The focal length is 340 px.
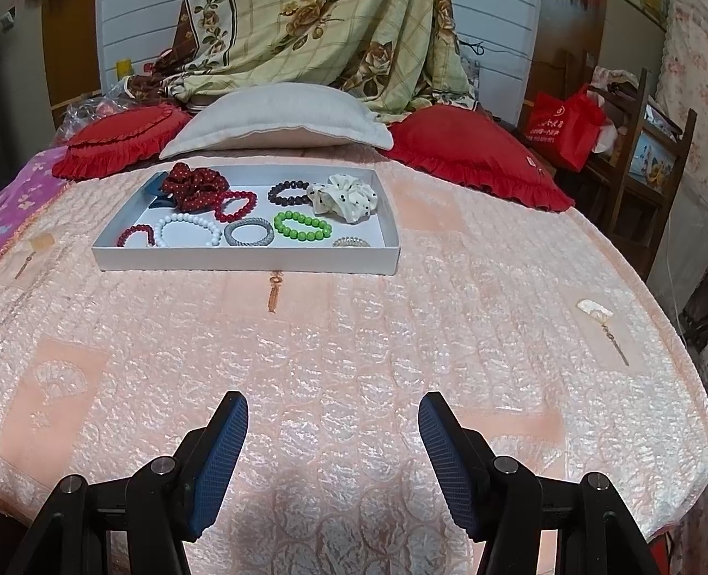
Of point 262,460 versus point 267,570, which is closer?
point 267,570

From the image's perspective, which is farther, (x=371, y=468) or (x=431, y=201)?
(x=431, y=201)

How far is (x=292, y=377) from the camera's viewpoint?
0.241 metres

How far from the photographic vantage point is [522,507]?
0.182 ft

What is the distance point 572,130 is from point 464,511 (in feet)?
4.249

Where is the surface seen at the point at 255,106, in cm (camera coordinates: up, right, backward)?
(33.9, -17.4, -53.7)

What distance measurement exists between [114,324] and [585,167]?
1362 mm

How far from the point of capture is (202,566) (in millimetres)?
129

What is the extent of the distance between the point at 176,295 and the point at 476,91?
1.318m

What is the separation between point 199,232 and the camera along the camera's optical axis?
0.368 meters

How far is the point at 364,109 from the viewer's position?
0.691 meters

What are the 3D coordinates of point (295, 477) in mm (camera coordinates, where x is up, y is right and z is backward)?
(-118, -35, -184)

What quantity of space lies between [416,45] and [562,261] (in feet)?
2.926

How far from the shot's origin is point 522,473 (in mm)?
66

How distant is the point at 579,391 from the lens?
252 mm

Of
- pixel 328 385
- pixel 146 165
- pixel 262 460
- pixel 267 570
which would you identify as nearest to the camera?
pixel 267 570

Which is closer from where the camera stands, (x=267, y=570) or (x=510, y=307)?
(x=267, y=570)

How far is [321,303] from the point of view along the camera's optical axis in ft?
0.997

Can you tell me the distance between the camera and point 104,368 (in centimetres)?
21.7

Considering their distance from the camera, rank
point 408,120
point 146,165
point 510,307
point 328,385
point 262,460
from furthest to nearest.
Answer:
point 408,120
point 146,165
point 510,307
point 328,385
point 262,460

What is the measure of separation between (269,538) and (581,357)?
1.068ft

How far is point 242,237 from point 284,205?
0.088 metres

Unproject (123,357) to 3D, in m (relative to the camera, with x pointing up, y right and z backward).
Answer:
(-0.056, -0.192, -0.229)
